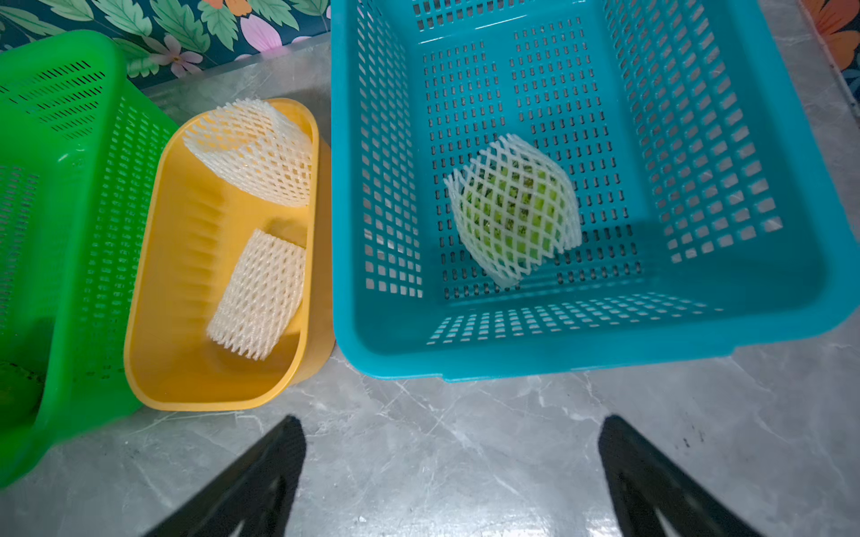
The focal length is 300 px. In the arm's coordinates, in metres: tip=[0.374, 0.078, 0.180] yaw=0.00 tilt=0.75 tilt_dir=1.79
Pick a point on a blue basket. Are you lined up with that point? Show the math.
Blue basket: at (581, 354)
Spot straight below the gripper: (484, 381)
Offset right in the image ≈ 0.056 m
Offset up in the image ≈ 0.023 m
Image right, in the arm's axes = (cos(yaw), sin(yaw)) = (cos(0.00), sin(0.00)) = (1.000, 0.000)
Image up, in the arm's axes = (-sin(yaw), cos(yaw)) = (0.000, 1.000)
Move = offset right · image right + offset up · image up = 0.056 · (1.000, 0.000) + 0.023 · (0.000, 1.000) = (0.056, 0.023) m
New position = tip + move = (0.374, 0.078) + (0.056, 0.023) = (0.430, 0.101) m
Distance to move = √(0.056² + 0.023²) = 0.061 m
Lined up (within 0.02 m)? 0.061 ≥ 0.02, so no
